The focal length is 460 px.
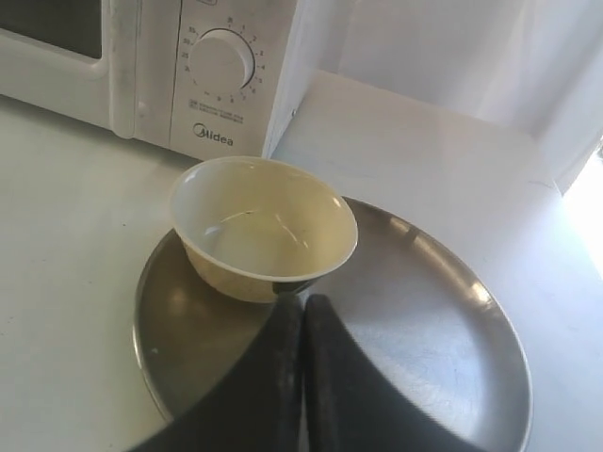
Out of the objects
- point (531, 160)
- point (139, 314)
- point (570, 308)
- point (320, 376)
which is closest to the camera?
point (320, 376)

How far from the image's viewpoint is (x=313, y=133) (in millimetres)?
509

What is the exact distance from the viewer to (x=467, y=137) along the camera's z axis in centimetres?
61.9

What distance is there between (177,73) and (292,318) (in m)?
0.29

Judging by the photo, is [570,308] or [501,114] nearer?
[570,308]

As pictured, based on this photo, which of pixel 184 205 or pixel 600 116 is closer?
pixel 184 205

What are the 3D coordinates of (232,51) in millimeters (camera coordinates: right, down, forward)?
(-47, -108, 321)

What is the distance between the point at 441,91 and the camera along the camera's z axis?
27.31 inches

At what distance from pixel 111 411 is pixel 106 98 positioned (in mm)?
250

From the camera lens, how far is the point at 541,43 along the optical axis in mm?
631

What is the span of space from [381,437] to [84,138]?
404 millimetres

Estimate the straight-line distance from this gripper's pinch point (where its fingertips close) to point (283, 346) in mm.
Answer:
32

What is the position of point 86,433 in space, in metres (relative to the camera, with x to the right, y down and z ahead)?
(-0.098, 0.104, 0.216)

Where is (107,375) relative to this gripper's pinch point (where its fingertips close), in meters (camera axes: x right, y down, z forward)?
(-0.098, 0.054, 0.121)

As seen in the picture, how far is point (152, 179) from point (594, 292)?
37.8 centimetres

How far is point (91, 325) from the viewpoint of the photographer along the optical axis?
0.859ft

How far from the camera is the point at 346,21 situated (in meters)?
0.67

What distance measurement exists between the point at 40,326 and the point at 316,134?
334 mm

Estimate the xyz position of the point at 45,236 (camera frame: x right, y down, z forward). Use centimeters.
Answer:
(-16.6, 1.9, 30.6)

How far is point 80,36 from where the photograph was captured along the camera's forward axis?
0.36 meters

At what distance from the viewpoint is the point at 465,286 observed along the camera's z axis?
1.125ft

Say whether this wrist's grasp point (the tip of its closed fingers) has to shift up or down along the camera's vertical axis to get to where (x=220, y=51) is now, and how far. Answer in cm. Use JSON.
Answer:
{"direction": "up", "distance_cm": 14.0}

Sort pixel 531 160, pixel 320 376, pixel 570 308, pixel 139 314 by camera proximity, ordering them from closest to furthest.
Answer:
pixel 320 376 < pixel 139 314 < pixel 570 308 < pixel 531 160

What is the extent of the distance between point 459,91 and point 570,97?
148mm

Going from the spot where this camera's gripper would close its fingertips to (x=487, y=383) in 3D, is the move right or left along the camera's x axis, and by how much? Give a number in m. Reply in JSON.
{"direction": "right", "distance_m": 0.112}

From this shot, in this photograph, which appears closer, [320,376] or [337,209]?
[320,376]

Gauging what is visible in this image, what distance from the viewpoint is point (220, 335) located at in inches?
10.43
